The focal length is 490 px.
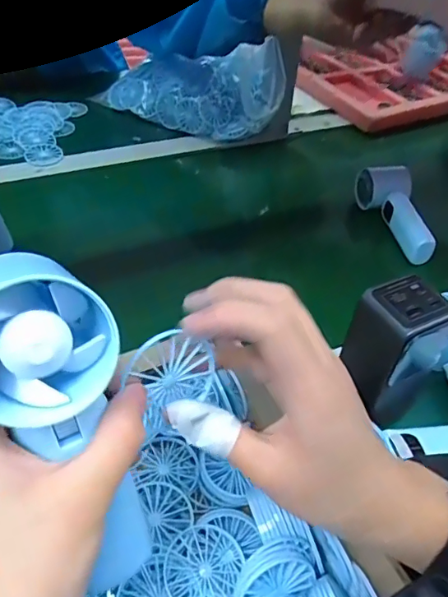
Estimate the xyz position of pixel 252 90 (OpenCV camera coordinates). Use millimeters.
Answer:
(44, -318, 745)

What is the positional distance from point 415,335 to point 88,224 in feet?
2.35

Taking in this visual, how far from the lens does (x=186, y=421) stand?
0.720 feet

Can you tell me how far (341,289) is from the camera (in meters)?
0.72

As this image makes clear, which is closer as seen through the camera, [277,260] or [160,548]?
[160,548]

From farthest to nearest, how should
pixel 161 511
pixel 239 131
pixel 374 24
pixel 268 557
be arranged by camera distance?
pixel 239 131
pixel 374 24
pixel 161 511
pixel 268 557

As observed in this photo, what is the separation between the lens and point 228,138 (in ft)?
2.41

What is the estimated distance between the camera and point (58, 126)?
0.74 meters

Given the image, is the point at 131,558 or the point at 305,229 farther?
the point at 305,229

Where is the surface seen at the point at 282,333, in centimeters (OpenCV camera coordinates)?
(2.4, 1.4, 20.1)

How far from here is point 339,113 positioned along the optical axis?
2.701 feet

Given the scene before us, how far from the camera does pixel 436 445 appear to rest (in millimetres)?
362

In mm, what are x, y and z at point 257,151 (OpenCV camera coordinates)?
(57, -250, 827)

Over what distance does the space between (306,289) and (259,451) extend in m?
0.56

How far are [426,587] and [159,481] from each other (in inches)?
7.57

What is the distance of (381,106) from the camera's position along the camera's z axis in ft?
2.72

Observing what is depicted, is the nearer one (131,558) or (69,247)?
(131,558)

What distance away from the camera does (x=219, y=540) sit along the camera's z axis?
31.2 centimetres

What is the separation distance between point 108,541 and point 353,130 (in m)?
0.72

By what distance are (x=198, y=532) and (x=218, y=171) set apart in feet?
2.07

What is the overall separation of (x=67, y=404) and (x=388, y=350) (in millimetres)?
233

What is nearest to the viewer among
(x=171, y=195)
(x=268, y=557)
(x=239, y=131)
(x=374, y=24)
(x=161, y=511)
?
(x=268, y=557)

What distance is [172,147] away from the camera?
0.76m
